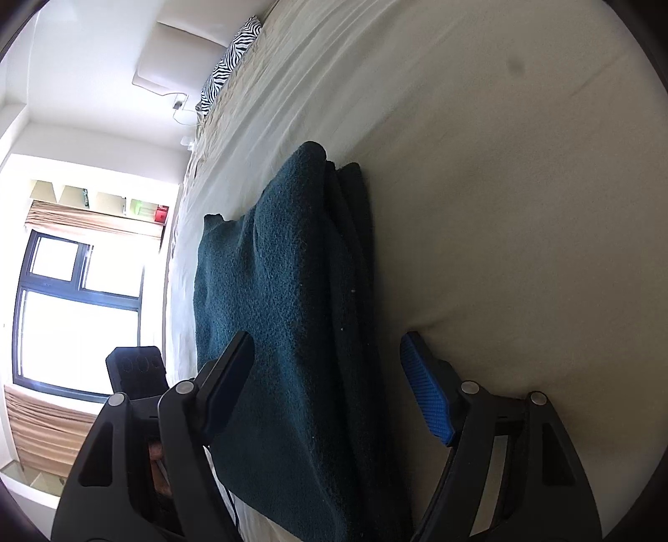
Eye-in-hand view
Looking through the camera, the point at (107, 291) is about 2.03 meters away.
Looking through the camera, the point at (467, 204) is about 0.15 meters away.
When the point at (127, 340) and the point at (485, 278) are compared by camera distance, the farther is the point at (127, 340).
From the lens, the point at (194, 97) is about 1.45 meters away.
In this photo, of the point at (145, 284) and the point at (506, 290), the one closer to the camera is the point at (506, 290).
